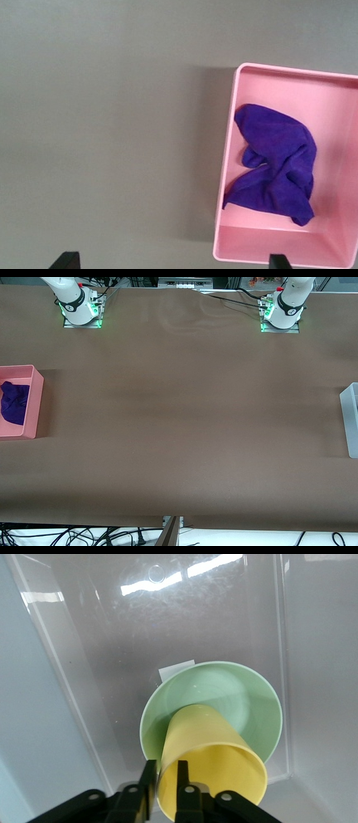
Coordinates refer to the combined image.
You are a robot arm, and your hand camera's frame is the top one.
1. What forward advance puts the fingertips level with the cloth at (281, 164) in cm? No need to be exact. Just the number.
38
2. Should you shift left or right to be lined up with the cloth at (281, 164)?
right
